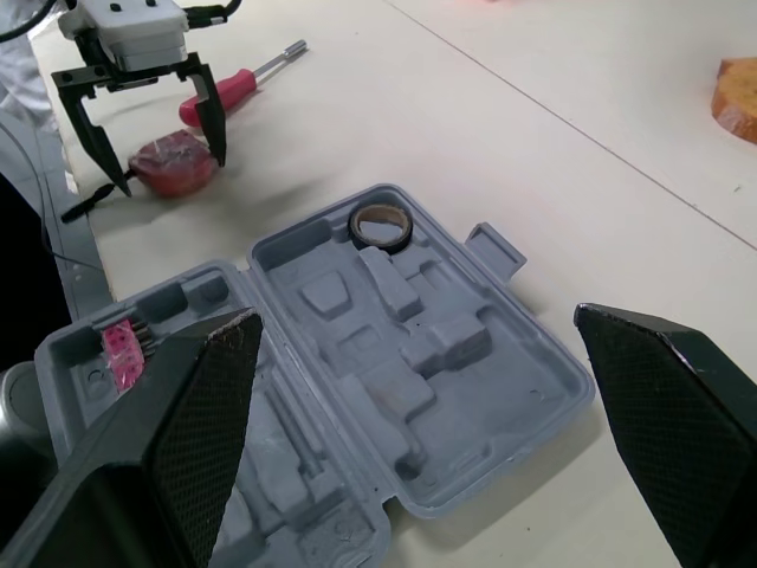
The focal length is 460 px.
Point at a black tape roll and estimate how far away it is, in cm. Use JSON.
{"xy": [382, 213], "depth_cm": 33.0}
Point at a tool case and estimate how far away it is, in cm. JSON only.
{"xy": [408, 381], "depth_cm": 25.6}
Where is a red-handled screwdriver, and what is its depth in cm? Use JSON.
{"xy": [240, 85], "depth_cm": 43.0}
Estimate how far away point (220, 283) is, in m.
0.292
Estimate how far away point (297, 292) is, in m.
0.298
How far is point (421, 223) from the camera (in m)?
0.320
